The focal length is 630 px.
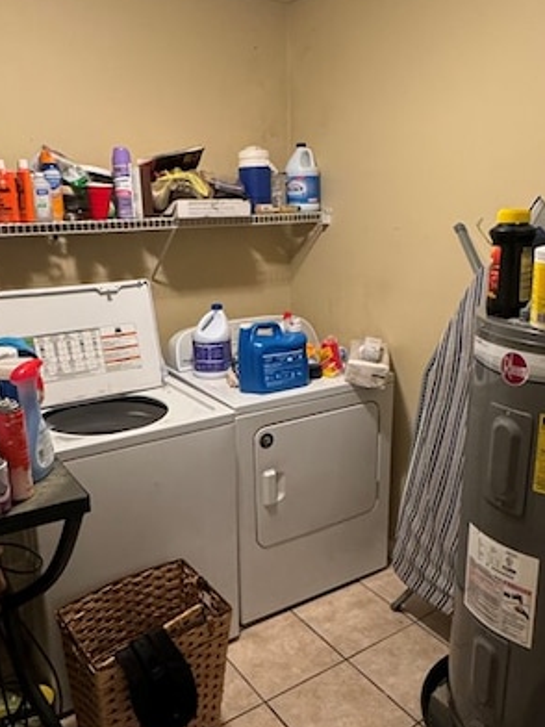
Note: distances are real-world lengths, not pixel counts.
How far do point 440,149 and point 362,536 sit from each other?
4.61ft

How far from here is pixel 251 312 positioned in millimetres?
2742

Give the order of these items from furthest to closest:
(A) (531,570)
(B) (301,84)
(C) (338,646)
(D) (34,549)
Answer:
(B) (301,84) > (C) (338,646) > (D) (34,549) > (A) (531,570)

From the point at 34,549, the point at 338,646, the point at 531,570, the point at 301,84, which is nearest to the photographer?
the point at 531,570

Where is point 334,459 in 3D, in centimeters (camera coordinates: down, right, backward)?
(34, 22, -219)

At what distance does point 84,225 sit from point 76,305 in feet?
0.94

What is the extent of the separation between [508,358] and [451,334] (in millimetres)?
673

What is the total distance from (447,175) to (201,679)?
1.69 meters

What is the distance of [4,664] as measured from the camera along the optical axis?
78.1 inches

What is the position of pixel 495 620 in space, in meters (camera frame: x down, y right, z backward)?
(0.58, 0.50, -1.40)

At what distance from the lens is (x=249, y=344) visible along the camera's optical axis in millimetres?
2096

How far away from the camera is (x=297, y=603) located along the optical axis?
7.41 feet

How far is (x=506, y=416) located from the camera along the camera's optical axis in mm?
1309

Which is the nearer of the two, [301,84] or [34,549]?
[34,549]

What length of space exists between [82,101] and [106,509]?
1426 millimetres

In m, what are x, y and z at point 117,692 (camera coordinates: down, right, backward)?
(0.79, -0.37, -1.50)

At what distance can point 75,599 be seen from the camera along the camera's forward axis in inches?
67.1

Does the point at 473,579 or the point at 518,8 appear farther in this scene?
the point at 518,8

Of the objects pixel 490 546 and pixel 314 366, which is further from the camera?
pixel 314 366

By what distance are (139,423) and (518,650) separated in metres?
1.18

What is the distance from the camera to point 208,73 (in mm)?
2472

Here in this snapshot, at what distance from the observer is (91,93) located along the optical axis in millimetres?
2244

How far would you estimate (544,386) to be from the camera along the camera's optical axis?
124 centimetres
